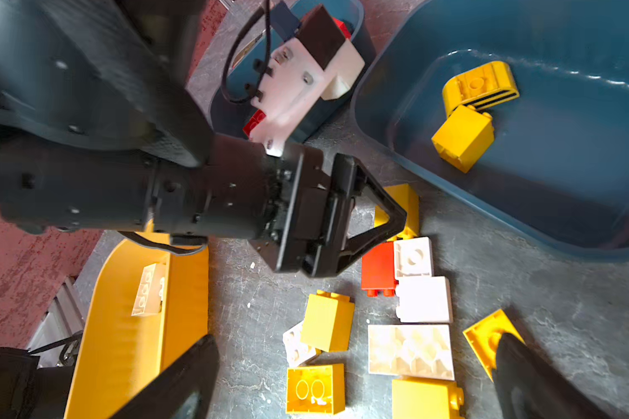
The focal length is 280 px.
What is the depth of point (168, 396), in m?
0.072
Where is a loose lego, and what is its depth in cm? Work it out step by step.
Pixel: (409, 351)
Edges: (368, 353), (451, 352)
Apparent span = √((451 - 368)² + (353 - 352)²) = 83 px
True span ≈ 6.3 cm
Distance from the camera = focal length · true span / apparent span = 280 · 6.3 / 83 = 21.3 cm
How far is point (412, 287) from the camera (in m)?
0.233
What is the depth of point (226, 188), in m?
0.144
